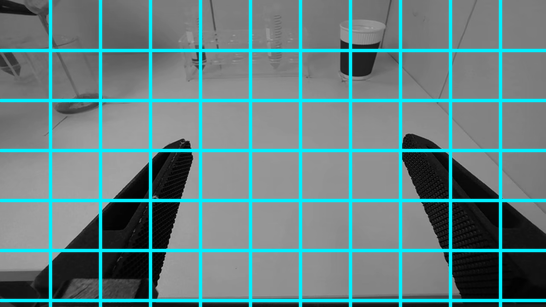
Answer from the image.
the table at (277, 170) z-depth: 328 mm
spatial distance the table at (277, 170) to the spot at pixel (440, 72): 318 mm
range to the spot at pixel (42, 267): 234 mm
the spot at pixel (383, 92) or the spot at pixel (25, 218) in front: The spot at pixel (25, 218)
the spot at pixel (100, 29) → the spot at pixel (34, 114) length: 307 mm
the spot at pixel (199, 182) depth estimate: 315 mm
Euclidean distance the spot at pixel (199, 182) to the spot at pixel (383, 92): 348 mm
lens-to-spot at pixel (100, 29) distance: 654 mm
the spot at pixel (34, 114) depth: 455 mm
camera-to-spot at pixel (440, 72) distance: 435 mm
